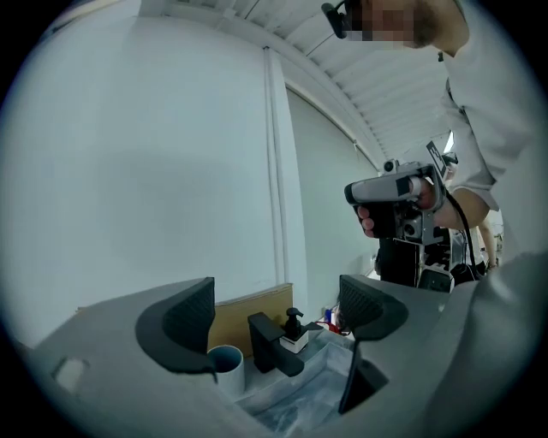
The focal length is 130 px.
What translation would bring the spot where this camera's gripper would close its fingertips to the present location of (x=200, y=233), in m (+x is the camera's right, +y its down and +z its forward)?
(-0.197, -0.014, 0.192)

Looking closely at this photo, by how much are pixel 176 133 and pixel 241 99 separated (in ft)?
1.103

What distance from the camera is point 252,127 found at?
1.467ft

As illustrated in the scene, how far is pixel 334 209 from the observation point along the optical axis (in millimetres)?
1076

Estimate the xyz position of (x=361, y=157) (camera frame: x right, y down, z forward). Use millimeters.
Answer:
(1597, -1106, 2000)

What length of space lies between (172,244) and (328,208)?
103.0 centimetres

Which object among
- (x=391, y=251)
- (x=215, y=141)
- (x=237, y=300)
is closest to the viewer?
(x=237, y=300)

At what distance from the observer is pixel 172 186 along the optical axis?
27.1 cm

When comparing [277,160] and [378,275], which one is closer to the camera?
[277,160]

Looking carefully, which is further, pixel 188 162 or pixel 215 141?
pixel 215 141

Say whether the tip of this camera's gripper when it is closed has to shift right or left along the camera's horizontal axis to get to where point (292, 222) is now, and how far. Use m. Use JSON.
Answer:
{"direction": "right", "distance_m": 0.053}

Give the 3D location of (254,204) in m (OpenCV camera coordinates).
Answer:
(-0.065, -0.041, 0.410)

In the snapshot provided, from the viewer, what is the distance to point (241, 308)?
29.1 centimetres

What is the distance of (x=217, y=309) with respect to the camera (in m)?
0.258

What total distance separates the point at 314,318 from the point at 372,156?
10.696ft

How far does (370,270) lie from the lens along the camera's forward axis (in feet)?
5.322

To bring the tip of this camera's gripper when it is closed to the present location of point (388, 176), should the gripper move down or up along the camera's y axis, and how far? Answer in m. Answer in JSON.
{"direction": "up", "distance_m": 0.099}

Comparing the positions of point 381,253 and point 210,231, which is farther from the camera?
point 381,253

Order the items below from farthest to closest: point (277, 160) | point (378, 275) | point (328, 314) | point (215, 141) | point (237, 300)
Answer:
1. point (378, 275)
2. point (328, 314)
3. point (277, 160)
4. point (215, 141)
5. point (237, 300)

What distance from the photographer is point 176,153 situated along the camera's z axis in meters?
0.281

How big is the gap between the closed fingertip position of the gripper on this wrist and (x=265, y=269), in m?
0.311

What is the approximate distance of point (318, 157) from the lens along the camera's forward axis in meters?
1.040

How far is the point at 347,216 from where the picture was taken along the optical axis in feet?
4.035

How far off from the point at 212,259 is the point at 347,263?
1.256 m

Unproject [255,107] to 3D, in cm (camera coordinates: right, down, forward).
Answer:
(-8.7, -49.4, 47.1)

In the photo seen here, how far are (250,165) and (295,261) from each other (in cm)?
36.9

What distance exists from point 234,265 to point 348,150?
2.014 m
